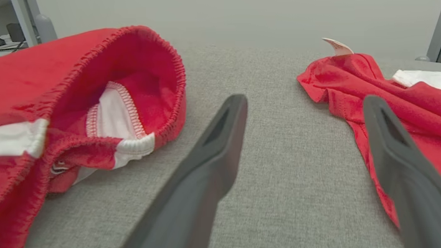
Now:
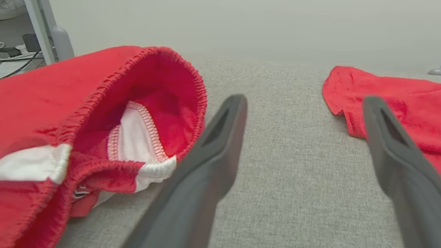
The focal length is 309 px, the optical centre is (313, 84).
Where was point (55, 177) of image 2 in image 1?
[32, 150]
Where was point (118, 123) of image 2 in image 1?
[97, 102]
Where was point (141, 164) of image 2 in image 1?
[118, 140]
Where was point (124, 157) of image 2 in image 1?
[103, 135]
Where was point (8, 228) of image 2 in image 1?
out of view
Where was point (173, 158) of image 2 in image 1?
[151, 135]
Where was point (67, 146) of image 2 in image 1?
[44, 120]
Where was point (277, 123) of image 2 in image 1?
[258, 105]
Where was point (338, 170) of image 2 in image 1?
[316, 148]
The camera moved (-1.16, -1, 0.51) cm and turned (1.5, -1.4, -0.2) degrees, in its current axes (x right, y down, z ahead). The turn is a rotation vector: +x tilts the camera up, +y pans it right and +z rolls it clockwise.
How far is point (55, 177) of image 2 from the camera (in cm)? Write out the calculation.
Match in image 1: (32, 150)
Lens distortion: too large to triangulate
Depth ≈ 16.8 cm
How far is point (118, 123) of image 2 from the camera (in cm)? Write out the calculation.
Match in image 1: (97, 102)
Lens distortion: small
Corrected for the turn = (97, 102) rotated by (-1.5, 1.4, 0.2) degrees = (108, 109)
Parallax in y = 109 − 123 = -14 px
Pixels from centre = 109 − 84 = 25 px
Depth = (focal length × move down − pixels from centre × move ahead) / parallax = (309 × (-1) − 25 × 0.51) / (-14) = (-309 − 12.75) / (-14) = -321.75 / (-14) = 23.0 cm
